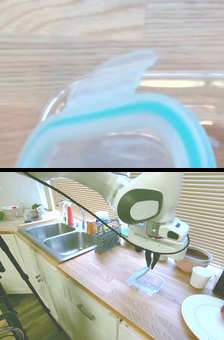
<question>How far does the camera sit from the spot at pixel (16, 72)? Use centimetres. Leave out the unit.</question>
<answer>32.9</answer>
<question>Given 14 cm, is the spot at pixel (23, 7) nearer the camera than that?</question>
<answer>No</answer>
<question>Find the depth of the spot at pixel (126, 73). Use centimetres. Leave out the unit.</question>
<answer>32.2</answer>
